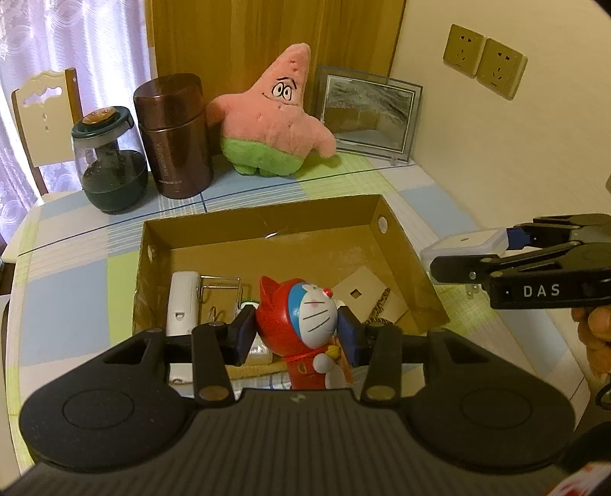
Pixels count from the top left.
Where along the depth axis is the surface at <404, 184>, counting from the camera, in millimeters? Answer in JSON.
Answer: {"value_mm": 531}
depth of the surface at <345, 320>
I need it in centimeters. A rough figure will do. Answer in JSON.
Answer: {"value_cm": 12}
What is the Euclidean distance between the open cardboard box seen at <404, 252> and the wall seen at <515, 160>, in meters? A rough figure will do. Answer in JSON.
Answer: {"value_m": 0.28}
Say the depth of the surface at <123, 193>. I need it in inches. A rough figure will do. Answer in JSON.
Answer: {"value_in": 15}
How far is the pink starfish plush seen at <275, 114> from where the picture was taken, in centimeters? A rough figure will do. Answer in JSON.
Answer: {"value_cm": 41}
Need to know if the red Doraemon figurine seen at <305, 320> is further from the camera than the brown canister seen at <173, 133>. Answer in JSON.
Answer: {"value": false}
